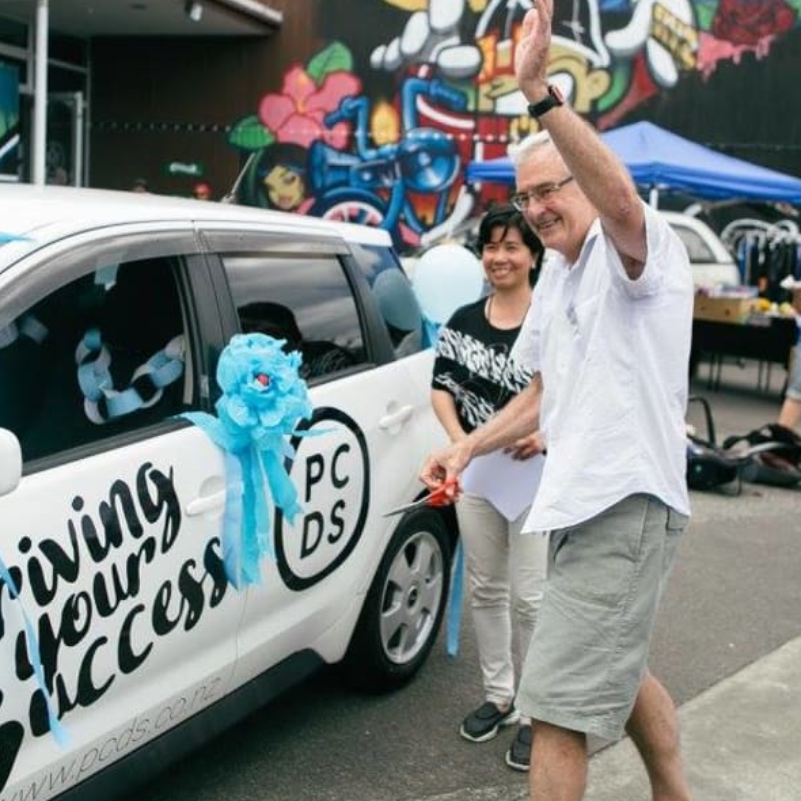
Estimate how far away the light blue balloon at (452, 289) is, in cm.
429.3
